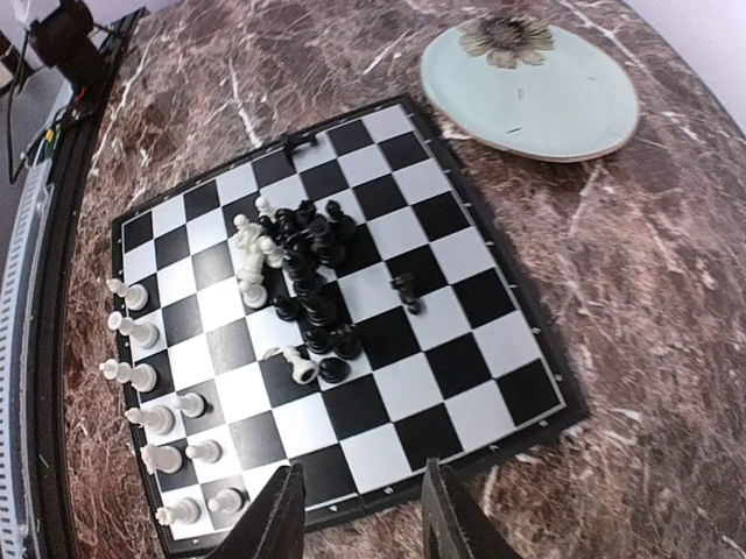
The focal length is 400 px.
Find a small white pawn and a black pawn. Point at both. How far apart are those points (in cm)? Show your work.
Small white pawn: pixel (184, 512), depth ≈ 19.8 cm
Black pawn: pixel (332, 369), depth ≈ 22.6 cm
Difference across the image ≈ 12.8 cm
Depth difference = 22.6 - 19.8 = 2.8 cm
Total distance = √(difference across the image² + depth difference²) = √(12.8² + 2.8²) = 13.1 cm
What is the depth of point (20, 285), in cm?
31.7
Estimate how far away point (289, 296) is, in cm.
25.2
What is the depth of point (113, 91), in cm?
42.3
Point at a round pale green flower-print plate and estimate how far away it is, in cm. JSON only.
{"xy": [563, 107], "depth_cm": 29.4}
